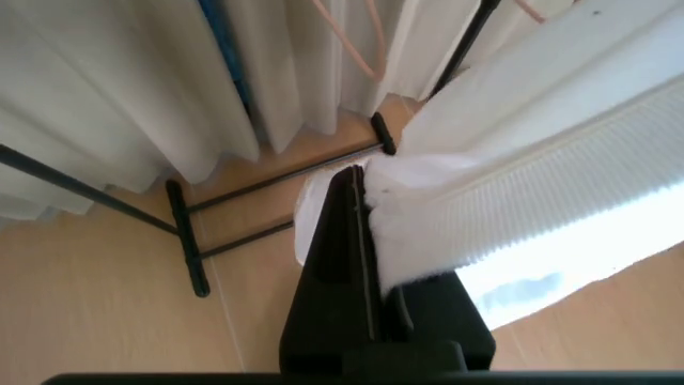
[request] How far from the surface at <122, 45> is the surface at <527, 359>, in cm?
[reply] My estimate is 135.2 cm.
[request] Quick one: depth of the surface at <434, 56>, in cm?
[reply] Depth: 106.4 cm.
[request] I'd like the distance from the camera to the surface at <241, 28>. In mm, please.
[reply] 652 mm or so.
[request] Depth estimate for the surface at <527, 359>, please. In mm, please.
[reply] The surface at <527, 359> sits about 1090 mm away.
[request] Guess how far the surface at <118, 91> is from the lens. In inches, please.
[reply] It's about 26.7 in away.
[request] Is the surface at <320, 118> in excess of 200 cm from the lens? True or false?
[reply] false
